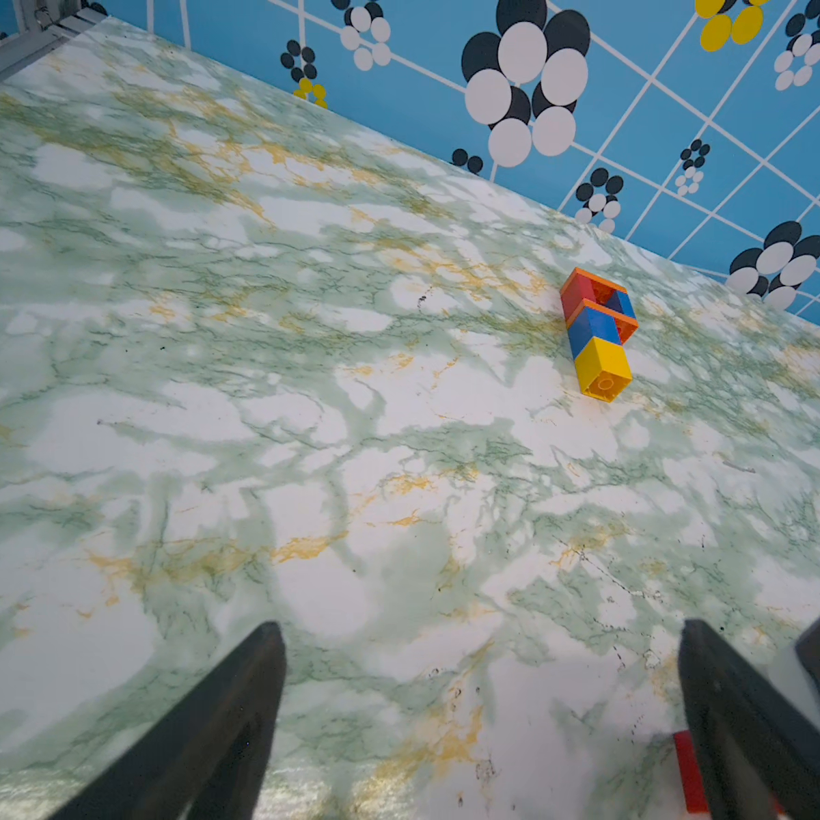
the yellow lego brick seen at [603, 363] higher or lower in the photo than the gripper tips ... higher
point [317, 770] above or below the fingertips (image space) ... below
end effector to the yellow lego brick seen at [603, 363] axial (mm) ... 295
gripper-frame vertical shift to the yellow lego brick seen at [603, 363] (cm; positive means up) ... -7.3
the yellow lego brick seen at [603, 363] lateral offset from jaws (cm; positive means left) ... -11.2
